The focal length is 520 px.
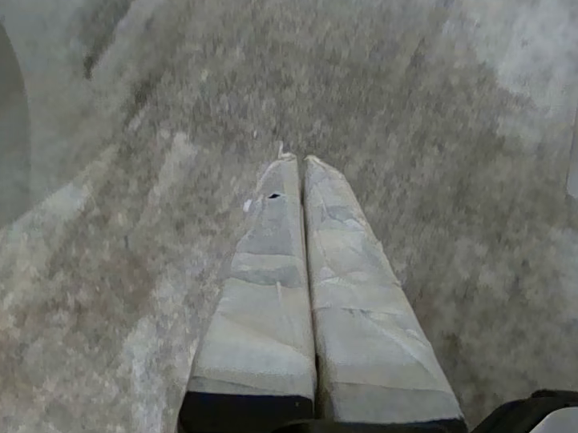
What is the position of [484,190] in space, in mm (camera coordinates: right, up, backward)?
(258, 35, -708)

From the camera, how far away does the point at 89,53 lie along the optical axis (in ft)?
2.371

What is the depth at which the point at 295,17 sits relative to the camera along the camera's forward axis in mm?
763

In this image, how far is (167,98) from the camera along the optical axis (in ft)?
2.334

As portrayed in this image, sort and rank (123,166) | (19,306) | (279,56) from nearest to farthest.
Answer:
(19,306)
(123,166)
(279,56)

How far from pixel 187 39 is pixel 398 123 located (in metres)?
0.325

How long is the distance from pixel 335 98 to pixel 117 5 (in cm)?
35.6

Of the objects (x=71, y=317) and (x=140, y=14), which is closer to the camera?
(x=71, y=317)

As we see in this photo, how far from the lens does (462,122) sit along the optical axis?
28.85 inches

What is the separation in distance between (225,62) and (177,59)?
6.9cm

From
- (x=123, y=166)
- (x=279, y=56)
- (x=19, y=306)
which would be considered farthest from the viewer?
(x=279, y=56)

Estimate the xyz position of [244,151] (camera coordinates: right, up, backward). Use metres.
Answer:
(-0.061, 0.088, -0.698)

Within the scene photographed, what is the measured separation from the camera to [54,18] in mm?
735

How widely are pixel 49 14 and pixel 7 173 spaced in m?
0.256

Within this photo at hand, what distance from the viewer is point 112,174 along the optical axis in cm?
67.5

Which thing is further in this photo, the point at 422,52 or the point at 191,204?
the point at 422,52

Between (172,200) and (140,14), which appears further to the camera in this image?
(140,14)

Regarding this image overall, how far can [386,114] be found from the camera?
72.9cm

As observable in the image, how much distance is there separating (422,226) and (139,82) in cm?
43.6

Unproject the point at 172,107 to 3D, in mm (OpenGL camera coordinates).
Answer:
(-163, 152, -708)

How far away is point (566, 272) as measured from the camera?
2.252 ft

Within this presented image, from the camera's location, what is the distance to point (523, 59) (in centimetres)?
76.8

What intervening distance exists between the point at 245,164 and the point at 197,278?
0.165 metres
